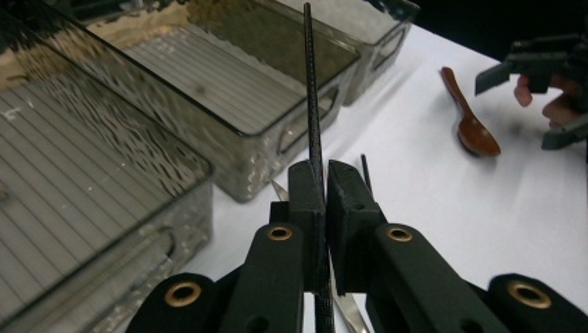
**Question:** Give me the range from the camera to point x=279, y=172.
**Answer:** 10.4 inches

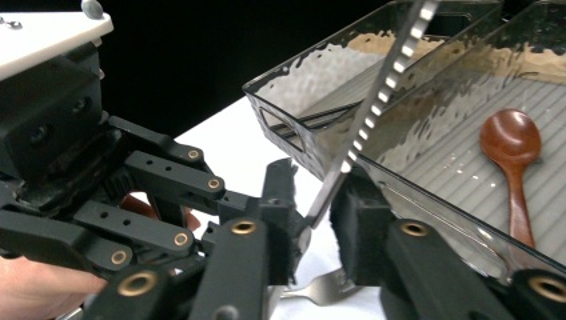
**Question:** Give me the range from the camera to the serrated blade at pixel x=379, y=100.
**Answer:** 2.7 inches

